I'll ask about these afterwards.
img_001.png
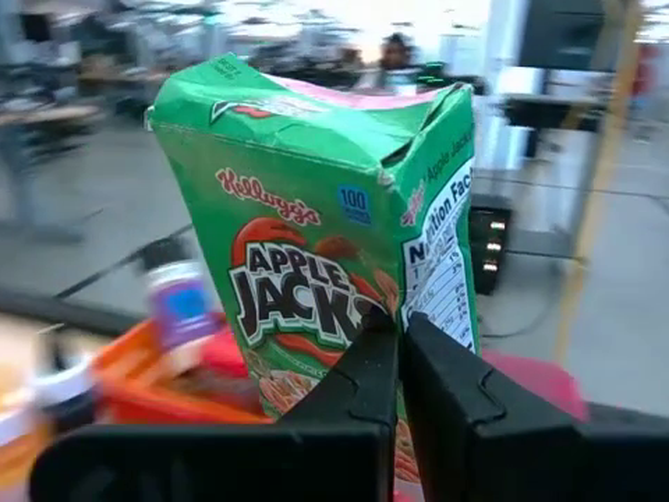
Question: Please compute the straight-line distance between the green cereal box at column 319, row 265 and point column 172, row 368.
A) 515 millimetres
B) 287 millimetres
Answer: B)

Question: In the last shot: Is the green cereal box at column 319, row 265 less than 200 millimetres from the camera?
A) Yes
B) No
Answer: A)

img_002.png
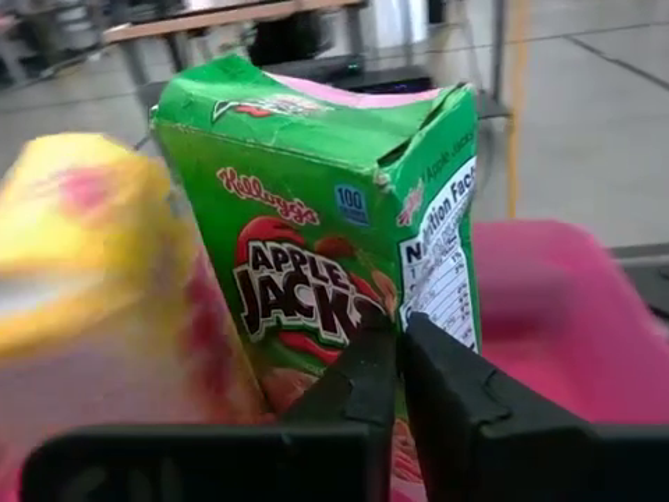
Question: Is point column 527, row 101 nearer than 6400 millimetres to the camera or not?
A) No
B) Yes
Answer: B)

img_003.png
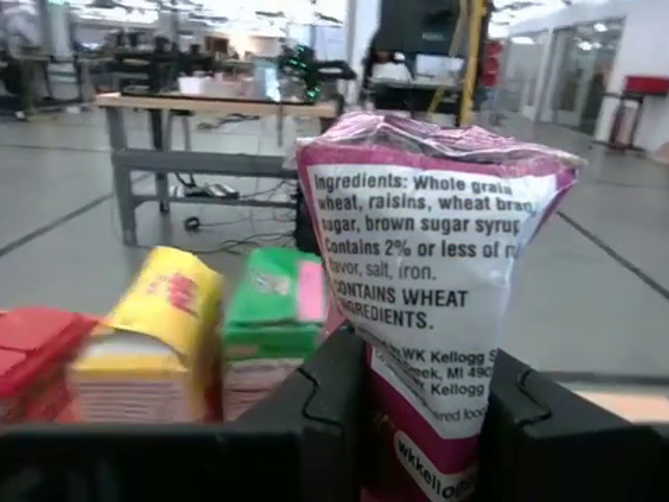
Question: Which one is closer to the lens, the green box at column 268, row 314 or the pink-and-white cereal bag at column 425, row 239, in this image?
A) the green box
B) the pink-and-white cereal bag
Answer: B)

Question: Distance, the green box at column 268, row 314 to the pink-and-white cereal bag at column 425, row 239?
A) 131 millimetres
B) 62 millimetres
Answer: A)

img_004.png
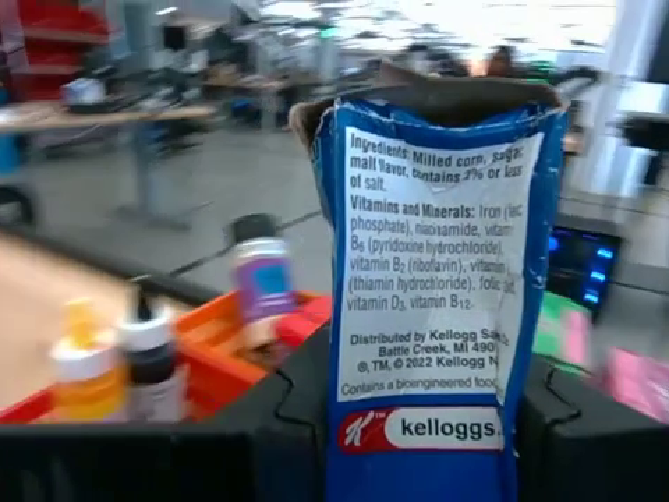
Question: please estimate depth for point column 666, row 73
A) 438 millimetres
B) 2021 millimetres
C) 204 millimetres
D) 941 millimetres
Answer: B)

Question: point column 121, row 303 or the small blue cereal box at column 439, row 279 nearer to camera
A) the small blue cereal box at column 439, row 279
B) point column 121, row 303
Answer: A)

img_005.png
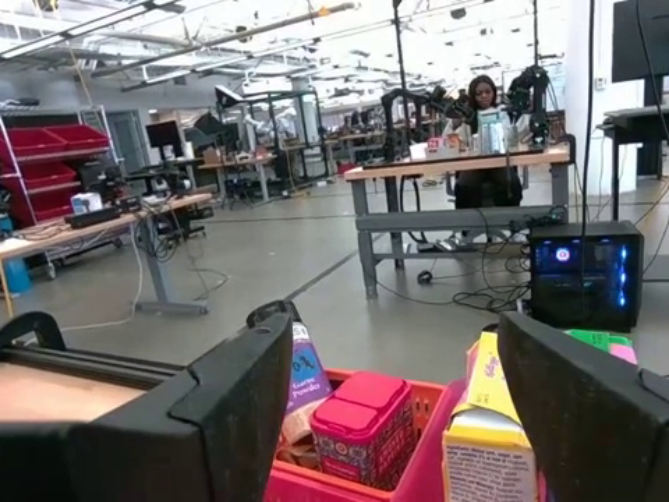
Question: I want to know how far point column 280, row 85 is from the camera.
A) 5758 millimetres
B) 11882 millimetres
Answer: A)

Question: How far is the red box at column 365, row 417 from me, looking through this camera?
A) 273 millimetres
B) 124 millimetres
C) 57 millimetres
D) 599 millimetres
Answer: A)

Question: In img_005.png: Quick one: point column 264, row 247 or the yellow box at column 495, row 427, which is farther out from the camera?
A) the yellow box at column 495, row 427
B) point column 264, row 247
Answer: B)

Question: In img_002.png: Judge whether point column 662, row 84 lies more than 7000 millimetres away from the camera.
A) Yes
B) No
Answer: B)

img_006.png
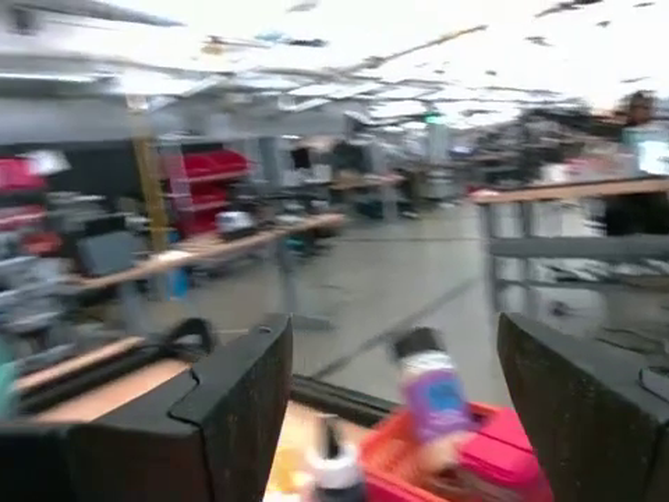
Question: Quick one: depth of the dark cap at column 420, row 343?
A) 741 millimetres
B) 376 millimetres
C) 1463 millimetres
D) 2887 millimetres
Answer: B)

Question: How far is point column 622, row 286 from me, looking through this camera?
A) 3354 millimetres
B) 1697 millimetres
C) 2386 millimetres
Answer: C)

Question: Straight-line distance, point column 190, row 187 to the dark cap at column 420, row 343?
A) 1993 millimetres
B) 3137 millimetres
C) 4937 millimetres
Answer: C)

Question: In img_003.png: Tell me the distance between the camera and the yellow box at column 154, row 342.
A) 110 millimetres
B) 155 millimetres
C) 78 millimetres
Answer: B)

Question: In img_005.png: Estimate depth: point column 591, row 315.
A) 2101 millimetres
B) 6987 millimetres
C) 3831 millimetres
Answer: A)

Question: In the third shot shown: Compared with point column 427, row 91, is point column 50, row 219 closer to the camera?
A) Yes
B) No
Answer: B)

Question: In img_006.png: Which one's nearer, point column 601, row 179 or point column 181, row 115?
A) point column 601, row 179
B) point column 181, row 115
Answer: A)

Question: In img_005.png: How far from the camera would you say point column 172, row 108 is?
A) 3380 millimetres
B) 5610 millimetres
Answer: B)

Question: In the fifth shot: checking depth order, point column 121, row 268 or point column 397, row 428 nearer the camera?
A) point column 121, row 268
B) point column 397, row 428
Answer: B)

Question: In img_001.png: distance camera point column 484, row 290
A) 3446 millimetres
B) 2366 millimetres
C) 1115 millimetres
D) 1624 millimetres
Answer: B)

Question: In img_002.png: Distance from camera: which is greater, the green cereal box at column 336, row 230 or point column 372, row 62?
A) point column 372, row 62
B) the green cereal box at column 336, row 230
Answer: A)

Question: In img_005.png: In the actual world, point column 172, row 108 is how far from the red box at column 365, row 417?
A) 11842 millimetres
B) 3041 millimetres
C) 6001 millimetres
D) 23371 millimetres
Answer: C)

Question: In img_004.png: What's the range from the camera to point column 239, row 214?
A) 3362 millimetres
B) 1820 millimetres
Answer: A)

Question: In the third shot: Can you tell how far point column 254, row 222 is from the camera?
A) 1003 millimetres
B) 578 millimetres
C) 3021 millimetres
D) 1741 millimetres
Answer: C)

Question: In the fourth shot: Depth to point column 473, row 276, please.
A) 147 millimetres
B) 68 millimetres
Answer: B)

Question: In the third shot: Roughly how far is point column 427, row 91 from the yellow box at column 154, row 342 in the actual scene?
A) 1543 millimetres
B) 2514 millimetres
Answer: B)

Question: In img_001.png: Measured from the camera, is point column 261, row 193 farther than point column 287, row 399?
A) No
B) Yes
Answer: A)

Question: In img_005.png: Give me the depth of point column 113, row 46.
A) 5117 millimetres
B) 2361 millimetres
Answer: A)

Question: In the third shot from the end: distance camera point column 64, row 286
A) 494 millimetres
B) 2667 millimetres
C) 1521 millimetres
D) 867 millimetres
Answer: A)

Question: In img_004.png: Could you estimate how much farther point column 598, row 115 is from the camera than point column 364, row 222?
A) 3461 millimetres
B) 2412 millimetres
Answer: B)

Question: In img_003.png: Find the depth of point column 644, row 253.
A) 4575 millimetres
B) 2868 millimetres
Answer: B)

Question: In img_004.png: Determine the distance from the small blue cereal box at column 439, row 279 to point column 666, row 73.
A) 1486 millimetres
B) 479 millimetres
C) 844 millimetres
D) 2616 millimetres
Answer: D)

